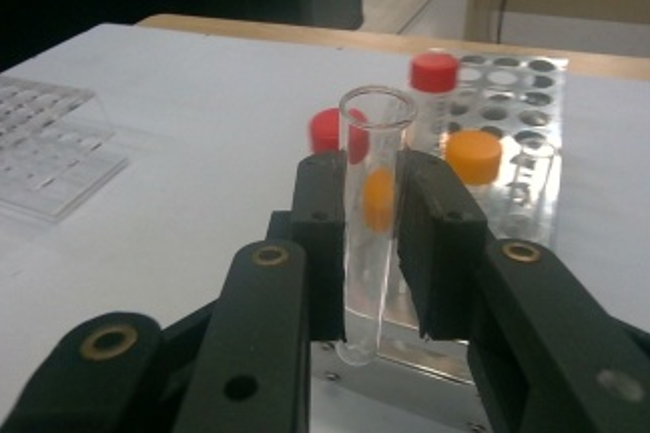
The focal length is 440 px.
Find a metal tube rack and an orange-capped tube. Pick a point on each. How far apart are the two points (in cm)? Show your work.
Metal tube rack: at (544, 103), depth ≈ 26.9 cm
Orange-capped tube: at (472, 155), depth ≈ 14.9 cm
Difference across the image ≈ 9.2 cm
Depth difference = 26.9 - 14.9 = 12.0 cm
Distance = √(difference across the image² + depth difference²) = √(9.2² + 12.0²) = 15.1 cm
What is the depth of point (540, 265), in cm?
7.0
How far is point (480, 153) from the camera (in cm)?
14.9
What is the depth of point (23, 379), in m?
0.237
